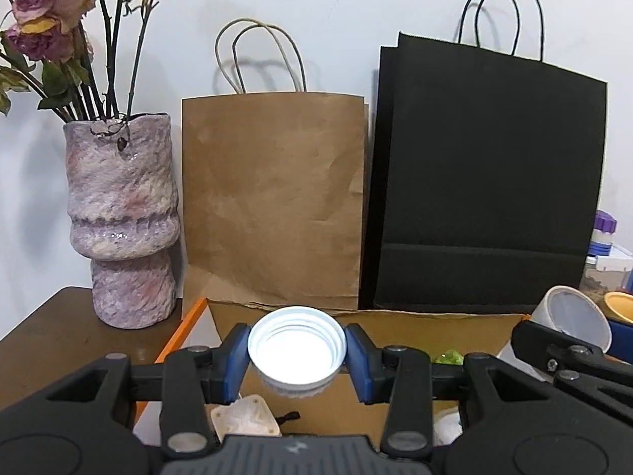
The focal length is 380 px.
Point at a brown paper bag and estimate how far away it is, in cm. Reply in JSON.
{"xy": [273, 201], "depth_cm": 39.9}
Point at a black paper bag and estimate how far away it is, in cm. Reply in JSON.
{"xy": [487, 186], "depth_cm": 33.6}
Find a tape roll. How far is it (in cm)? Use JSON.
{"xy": [573, 315], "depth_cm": 15.5}
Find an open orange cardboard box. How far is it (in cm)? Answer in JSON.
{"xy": [180, 332], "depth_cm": 29.1}
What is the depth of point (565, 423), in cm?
5.4
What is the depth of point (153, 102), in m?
0.436
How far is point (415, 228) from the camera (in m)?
0.352
